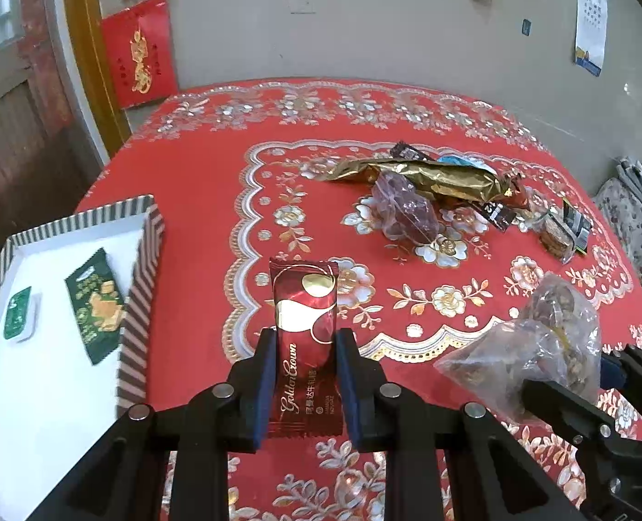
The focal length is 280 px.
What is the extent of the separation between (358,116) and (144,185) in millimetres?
326

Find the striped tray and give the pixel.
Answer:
[136, 293]

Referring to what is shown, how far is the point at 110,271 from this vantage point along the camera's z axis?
0.190 metres

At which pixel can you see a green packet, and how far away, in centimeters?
(97, 307), 16.7 centimeters

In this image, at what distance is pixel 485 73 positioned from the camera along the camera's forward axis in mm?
516

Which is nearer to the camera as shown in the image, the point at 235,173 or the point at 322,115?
the point at 235,173

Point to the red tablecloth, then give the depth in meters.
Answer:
(209, 183), 0.281 meters

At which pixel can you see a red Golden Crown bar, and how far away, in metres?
(304, 325), 0.120 metres

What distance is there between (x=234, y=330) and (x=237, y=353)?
17 millimetres

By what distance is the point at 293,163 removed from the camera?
30.6 centimetres

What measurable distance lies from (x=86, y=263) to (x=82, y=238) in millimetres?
44

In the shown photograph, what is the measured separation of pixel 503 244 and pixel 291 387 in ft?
0.845

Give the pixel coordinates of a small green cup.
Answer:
[20, 314]

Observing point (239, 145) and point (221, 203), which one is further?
point (239, 145)

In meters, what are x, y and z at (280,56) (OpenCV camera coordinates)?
(-0.080, -0.442, 0.492)

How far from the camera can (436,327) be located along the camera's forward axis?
0.194m

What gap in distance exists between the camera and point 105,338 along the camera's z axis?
0.157m

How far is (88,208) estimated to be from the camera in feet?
0.833

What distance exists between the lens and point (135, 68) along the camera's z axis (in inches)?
16.73

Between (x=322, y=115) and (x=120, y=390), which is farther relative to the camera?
(x=322, y=115)

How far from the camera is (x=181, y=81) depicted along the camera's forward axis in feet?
1.621

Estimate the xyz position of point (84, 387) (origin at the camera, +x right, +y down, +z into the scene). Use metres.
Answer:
(-0.172, 0.093, 0.137)
